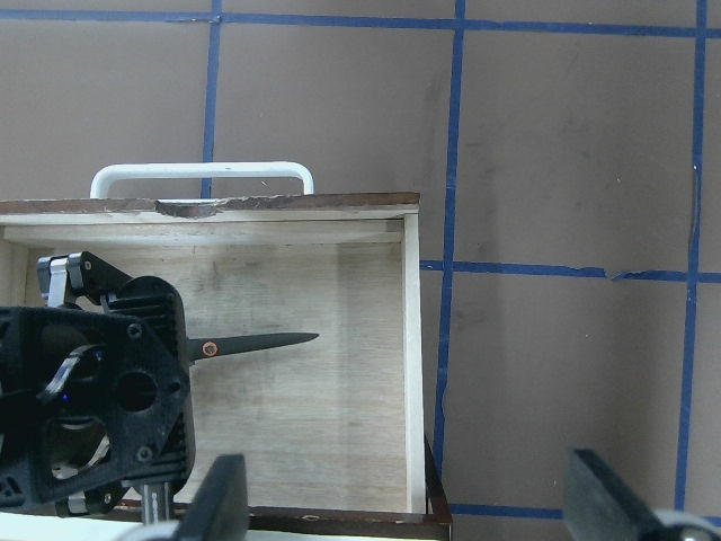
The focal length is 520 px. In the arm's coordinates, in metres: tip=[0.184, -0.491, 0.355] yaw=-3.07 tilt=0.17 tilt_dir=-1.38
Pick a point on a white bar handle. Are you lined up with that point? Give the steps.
White bar handle: pixel (110, 174)
Spot straight below the gripper: (388, 367)
Error right in the image: about -0.201 m
Error up in the image: about 0.148 m
Image right, in the arm's axes = (cos(yaw), sin(yaw)) = (cos(-3.07), sin(-3.07)) = (-0.997, -0.072)
Image up, in the arm's axes = (-sin(yaw), cos(yaw)) = (0.072, -0.997)
Move = error right * image right + error up * image up = -0.201 * (-0.997, -0.072) + 0.148 * (0.072, -0.997) = (0.211, -0.133) m
Goal = tip + move = (0.184, -0.491) + (0.211, -0.133) = (0.395, -0.624) m
Distance to move = sqrt(0.211^2 + (-0.133)^2) = 0.249 m
Lined up (within 0.02 m)? 0.249 >= 0.02, so no
